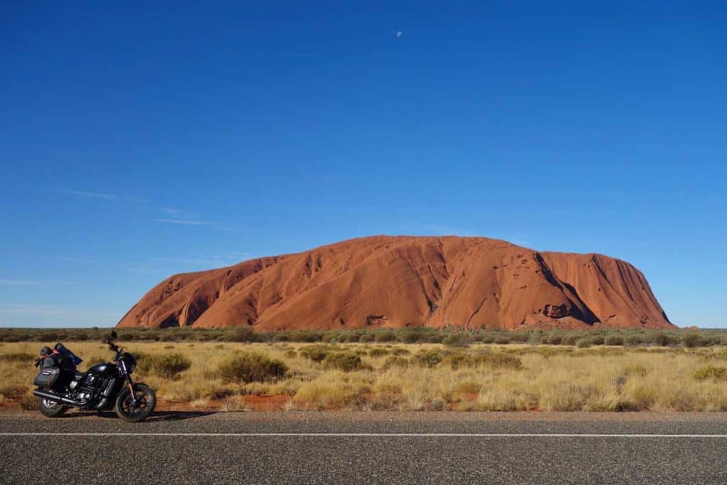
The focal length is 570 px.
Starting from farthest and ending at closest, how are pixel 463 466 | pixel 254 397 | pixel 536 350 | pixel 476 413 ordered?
1. pixel 536 350
2. pixel 254 397
3. pixel 476 413
4. pixel 463 466

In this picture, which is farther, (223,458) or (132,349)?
(132,349)

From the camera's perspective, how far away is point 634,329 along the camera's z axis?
261 feet

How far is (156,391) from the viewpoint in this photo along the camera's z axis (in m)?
13.9

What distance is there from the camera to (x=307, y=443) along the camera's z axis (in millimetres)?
7074

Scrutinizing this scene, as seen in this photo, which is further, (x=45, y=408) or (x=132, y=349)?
(x=132, y=349)

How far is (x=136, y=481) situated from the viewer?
5285 mm

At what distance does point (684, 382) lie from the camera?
14656mm

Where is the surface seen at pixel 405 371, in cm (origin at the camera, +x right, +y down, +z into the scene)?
(137, 417, 1834)

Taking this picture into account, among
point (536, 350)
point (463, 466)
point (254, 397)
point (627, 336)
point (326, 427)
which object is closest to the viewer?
point (463, 466)

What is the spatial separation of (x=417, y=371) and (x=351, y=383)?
132 inches

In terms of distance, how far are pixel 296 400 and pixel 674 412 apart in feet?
25.5

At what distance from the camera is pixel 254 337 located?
54812mm

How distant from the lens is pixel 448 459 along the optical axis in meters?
6.21

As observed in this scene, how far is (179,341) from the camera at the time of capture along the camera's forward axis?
5406cm

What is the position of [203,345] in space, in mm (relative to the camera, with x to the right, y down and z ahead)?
(-11979, 7702, 42281)

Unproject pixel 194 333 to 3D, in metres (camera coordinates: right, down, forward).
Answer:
(-19.21, 10.35, 64.38)

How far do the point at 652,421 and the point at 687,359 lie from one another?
1744 centimetres

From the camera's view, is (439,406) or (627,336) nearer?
(439,406)

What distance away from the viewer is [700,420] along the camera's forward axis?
9.40 m

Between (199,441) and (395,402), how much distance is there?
211 inches

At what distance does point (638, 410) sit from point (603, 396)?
714 millimetres

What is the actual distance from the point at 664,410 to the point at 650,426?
3.16 metres
